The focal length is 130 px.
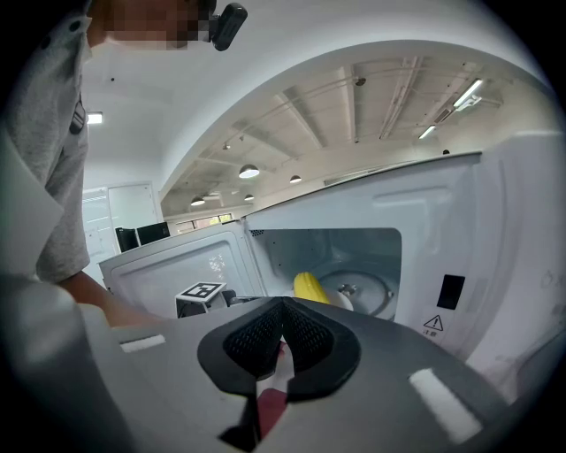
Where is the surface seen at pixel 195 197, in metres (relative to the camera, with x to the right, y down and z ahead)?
(-3.501, -1.229, 4.595)

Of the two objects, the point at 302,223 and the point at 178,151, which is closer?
the point at 302,223

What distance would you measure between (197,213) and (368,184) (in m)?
6.056

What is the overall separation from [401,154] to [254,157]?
17.580 ft

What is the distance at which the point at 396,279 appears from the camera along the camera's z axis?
233mm

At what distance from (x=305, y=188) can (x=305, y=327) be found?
18.911ft

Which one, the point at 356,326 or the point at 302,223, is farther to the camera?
the point at 302,223

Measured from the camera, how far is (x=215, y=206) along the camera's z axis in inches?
207.40

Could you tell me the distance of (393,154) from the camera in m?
3.707

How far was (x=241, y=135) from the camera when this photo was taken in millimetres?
2982

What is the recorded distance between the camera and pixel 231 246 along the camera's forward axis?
281mm

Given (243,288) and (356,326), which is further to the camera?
(243,288)

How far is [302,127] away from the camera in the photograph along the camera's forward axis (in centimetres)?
349.4

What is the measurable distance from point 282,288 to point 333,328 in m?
0.289

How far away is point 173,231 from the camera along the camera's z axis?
15.265ft

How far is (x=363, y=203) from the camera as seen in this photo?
0.075m

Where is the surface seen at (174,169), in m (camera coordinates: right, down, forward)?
(-1.817, -0.989, 1.737)
